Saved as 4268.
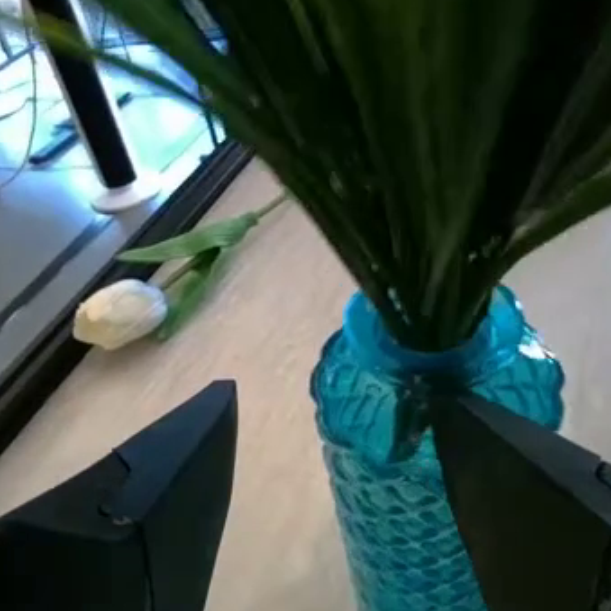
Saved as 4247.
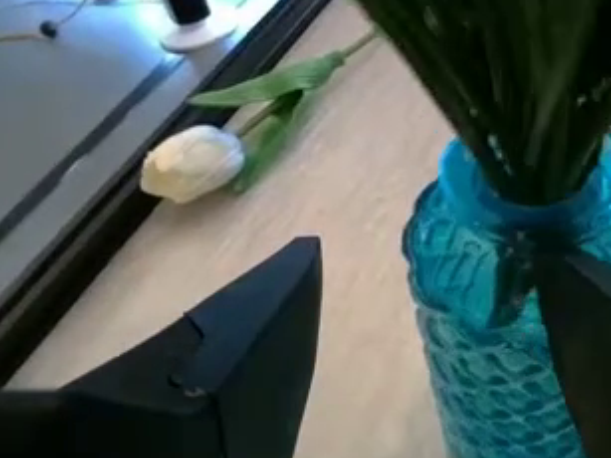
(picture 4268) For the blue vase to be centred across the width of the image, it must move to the left.
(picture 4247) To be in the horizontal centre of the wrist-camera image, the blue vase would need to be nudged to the left.
